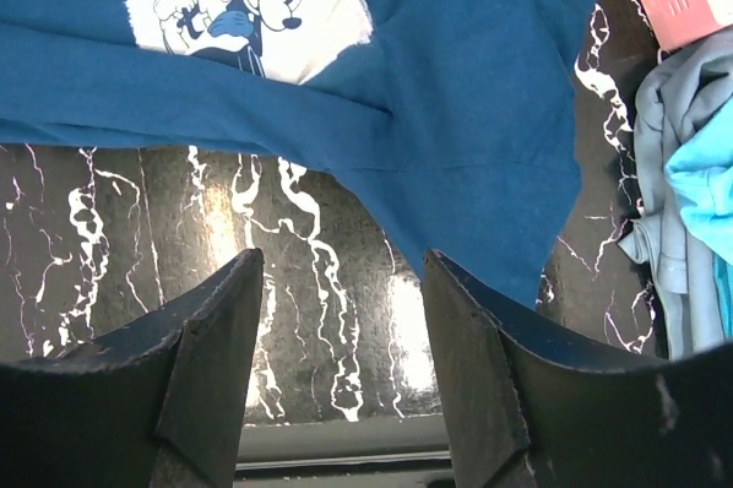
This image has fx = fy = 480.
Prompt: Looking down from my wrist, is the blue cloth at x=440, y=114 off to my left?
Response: no

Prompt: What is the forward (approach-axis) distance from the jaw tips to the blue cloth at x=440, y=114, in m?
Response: Around 0.159 m to go.

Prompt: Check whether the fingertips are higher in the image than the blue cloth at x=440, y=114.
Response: No.

